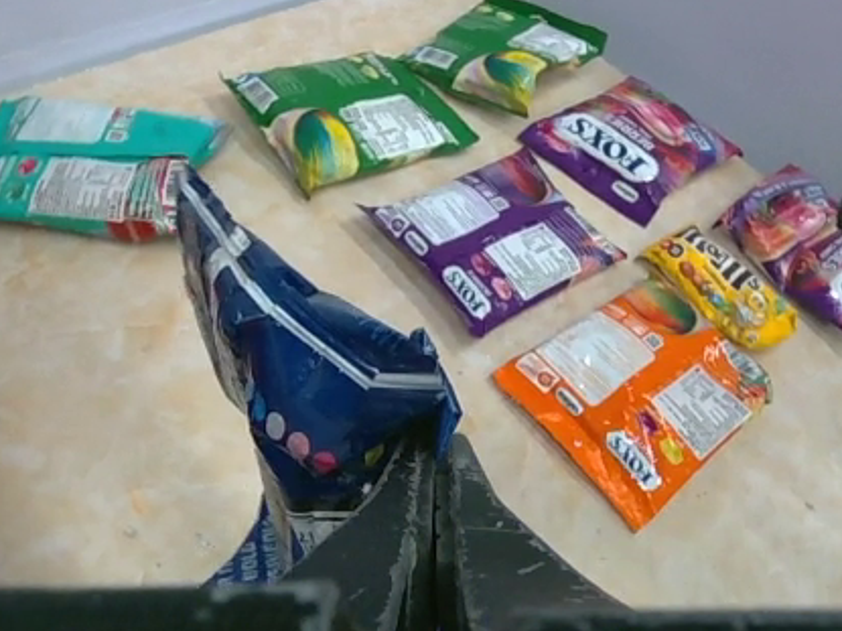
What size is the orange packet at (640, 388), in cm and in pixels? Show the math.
Physical span ≈ 12.3 cm
Opposite edges: (580, 323), (707, 460)
Span in pixels = √((707 − 580)² + (460 − 323)²) = 187 px
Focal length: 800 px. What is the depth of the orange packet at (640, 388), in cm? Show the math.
Depth = focal length × physical span ÷ span in pixels = 800 × 12.3 ÷ 187 = 52.6 cm
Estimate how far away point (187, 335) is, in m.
0.502
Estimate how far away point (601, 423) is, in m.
0.509
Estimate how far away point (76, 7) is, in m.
0.628
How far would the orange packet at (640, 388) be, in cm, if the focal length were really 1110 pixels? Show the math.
Depth = focal length × physical span ÷ span in pixels = 1110 × 12.3 ÷ 187 = 73.0 cm
